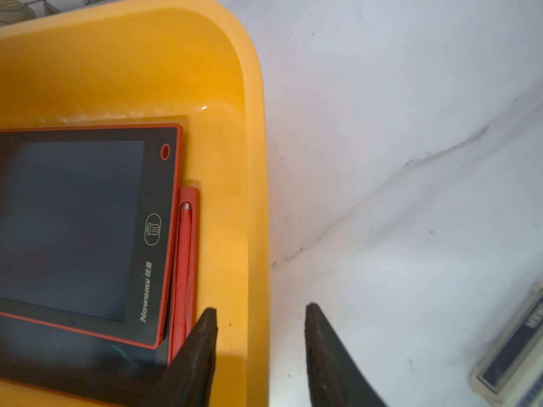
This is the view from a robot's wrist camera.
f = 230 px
<question>Depth of the spot at (194,352) from the viewer in m? Return JSON.</question>
<answer>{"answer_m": 0.069}</answer>
<question>How far into the scene is the spot at (22,139), counting from the camera in m? Return JSON.</question>
<answer>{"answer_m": 0.179}</answer>
<question>Compute the depth of the spot at (27,278) in camera coordinates. Use m. Return JSON.</question>
<answer>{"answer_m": 0.168}</answer>
<question>Give me the range from the camera to the spot at (11,394). Use m. Return JSON.</question>
<answer>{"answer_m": 0.162}</answer>
<question>The spot at (194,352) from the spot at (27,278), distance in m? Return JSON.</question>
<answer>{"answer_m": 0.196}</answer>
<question>What's the camera's distance to the spot at (84,372) in m? Return JSON.</question>
<answer>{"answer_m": 0.158}</answer>
